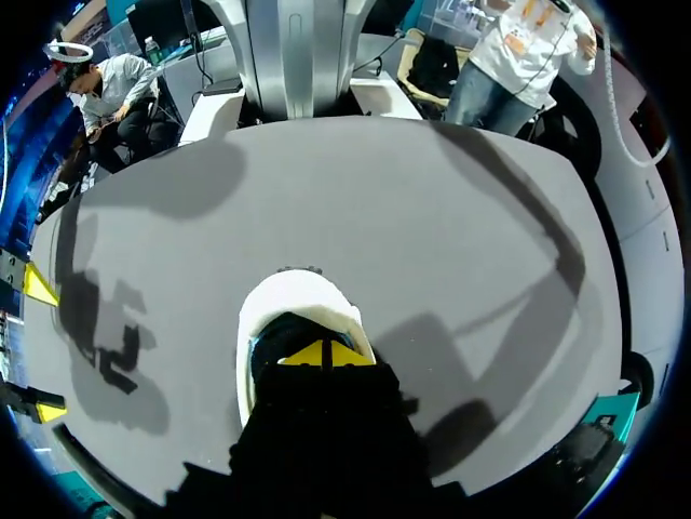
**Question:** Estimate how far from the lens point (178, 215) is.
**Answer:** 22.2 centimetres

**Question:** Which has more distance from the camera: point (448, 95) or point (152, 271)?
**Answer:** point (448, 95)

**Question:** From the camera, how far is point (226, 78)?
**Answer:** 66.0 centimetres

